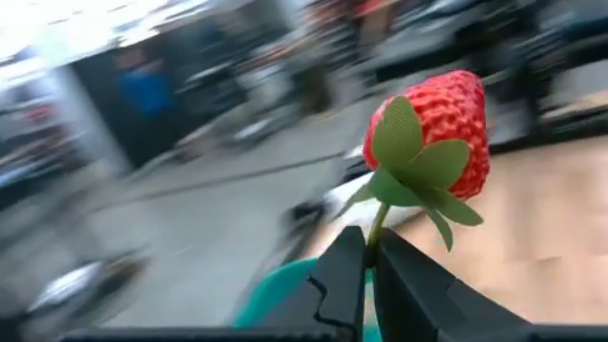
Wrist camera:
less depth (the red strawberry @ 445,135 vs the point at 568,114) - The red strawberry @ 445,135.
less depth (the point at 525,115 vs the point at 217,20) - The point at 525,115.
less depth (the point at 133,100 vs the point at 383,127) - The point at 383,127.
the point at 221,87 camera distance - 4.61 meters.
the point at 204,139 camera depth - 4.70 meters.
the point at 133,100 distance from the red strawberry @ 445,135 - 4.71 meters.
